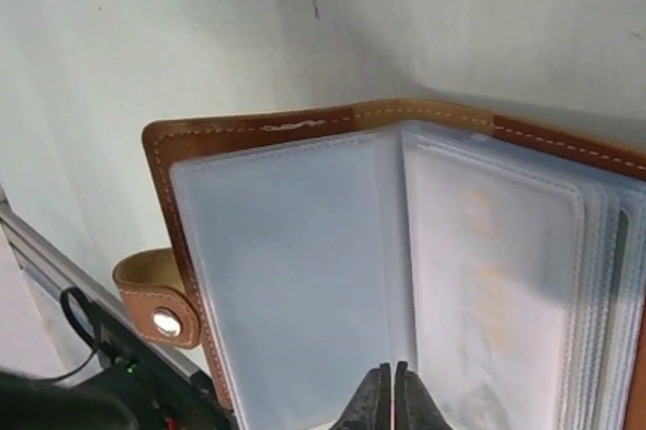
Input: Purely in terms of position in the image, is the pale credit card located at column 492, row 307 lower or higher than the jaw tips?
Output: Higher.
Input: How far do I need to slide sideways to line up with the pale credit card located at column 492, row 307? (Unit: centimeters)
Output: 2.7 cm to the right.
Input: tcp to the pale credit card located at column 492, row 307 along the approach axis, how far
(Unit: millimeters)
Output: 27 mm.
